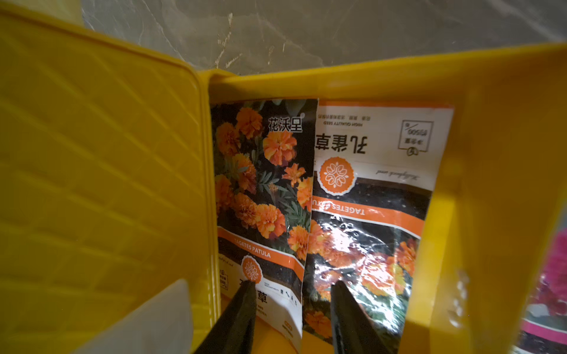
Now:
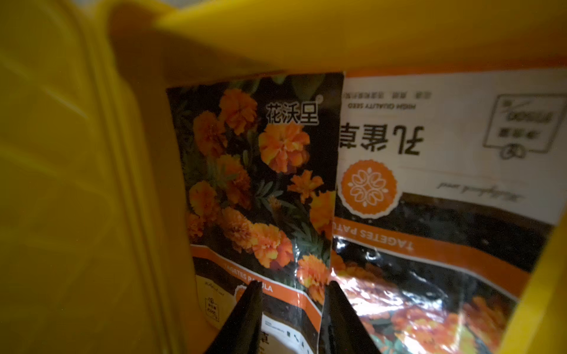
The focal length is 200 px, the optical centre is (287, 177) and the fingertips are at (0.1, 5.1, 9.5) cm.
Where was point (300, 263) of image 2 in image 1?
[291, 233]
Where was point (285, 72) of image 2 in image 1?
[281, 97]
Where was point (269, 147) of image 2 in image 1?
[269, 148]
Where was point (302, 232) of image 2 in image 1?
[292, 209]
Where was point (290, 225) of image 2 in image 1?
[283, 204]
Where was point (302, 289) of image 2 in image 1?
[292, 253]
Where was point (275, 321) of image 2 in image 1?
[272, 282]
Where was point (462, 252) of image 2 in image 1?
[392, 213]
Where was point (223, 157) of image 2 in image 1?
[237, 155]
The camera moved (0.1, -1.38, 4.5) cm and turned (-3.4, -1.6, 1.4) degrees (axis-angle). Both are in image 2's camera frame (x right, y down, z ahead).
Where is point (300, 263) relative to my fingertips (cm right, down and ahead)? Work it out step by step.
Same point in image 1: (291, 233)
Lens distortion: small
With the camera's turn undone = (291, 233) rotated by (3.4, 1.6, -1.4) degrees = (298, 220)
Disparity in y = 220 - 263 = -43 px
Pixels from centre = 220 - 177 = 43 px
Depth = (focal length * move down - pixels from centre * move ahead) / disparity = (200 * (-1.38) - 43 * 4.5) / (-43) = (-276 - 193.5) / (-43) = -469.5 / (-43) = 10.9 cm
Right of the camera ~ 0.7 cm
Down from the camera ~ 4.4 cm
From the fingertips = (right, down, depth) - fingertips = (0.7, 4.4, 10.9) - (0.1, 5.1, 9.5) = (0.6, -0.7, 1.4) cm
Would the fingertips close on that exact spot? no
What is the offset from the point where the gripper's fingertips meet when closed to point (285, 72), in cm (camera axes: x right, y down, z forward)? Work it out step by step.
Same point in image 1: (281, 97)
Lens distortion: small, but non-square pixels can throw off triangulation
Depth ~ 9.4 cm
Right of the camera ~ -0.1 cm
Down from the camera ~ -4.6 cm
From the fingertips = (right, down, depth) - fingertips = (-0.1, -4.6, 9.4) - (0.1, 5.1, 9.5) = (-0.2, -9.7, -0.1) cm
Would the fingertips close on that exact spot? no
